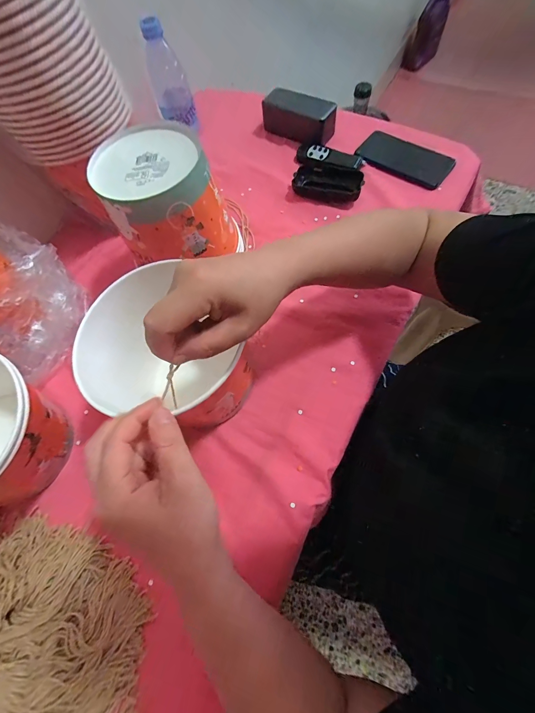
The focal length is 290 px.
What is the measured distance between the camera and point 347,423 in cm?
35.5

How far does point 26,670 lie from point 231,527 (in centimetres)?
20.5

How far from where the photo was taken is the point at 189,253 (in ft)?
1.216

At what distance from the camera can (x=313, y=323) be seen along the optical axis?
1.335 ft

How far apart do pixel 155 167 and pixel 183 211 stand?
0.063 m

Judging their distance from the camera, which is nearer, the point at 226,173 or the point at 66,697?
the point at 66,697

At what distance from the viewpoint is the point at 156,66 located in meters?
0.481

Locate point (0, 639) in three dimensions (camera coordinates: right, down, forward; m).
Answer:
(-0.239, 0.254, 0.262)

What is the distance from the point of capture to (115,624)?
288 mm

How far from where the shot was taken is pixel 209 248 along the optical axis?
38.2 centimetres

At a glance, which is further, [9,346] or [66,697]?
[9,346]

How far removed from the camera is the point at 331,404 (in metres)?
0.366

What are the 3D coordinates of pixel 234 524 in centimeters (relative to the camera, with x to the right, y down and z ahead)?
(-3.8, 18.8, 32.8)

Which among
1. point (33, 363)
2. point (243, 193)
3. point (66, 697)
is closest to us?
point (66, 697)

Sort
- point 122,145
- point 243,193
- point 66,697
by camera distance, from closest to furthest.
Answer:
point 66,697 → point 122,145 → point 243,193

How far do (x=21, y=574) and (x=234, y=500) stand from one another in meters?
0.223

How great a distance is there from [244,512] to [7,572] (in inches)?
9.61

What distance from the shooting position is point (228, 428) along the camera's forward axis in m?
0.366

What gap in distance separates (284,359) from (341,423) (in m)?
0.110

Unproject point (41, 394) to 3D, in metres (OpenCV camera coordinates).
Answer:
(-0.314, 0.054, 0.407)

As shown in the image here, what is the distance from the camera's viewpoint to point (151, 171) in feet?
1.087

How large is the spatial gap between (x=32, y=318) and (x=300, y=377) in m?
0.369

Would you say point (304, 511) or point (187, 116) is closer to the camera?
point (304, 511)
